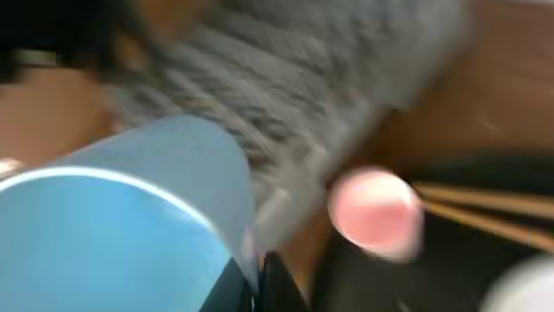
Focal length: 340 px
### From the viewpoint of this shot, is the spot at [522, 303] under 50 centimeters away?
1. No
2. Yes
2. Yes

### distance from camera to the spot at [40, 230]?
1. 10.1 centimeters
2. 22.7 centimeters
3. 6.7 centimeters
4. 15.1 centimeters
1. 10.1 centimeters

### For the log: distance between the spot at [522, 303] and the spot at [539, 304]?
1.2 centimeters

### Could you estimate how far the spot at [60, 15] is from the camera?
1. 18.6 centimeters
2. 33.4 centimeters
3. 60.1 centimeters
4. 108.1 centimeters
1. 18.6 centimeters

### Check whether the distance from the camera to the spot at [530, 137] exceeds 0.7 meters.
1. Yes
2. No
2. No

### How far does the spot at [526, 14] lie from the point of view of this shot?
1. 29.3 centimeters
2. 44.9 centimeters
2. 44.9 centimeters

